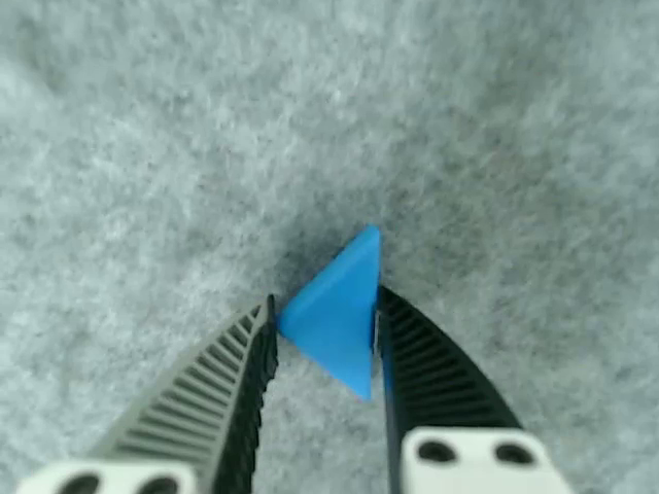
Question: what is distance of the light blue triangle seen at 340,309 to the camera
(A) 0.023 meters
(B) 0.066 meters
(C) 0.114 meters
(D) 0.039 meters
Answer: C

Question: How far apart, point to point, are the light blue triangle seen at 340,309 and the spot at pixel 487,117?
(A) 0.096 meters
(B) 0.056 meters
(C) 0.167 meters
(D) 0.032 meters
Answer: B

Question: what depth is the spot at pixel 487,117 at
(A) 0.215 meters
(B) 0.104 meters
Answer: B

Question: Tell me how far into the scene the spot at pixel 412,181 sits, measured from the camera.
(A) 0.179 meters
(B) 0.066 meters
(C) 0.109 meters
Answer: C

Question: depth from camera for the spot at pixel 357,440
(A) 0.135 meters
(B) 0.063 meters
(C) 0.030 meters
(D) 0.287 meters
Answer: A

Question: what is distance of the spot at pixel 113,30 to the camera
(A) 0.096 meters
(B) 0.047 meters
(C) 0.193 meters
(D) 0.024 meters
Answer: A

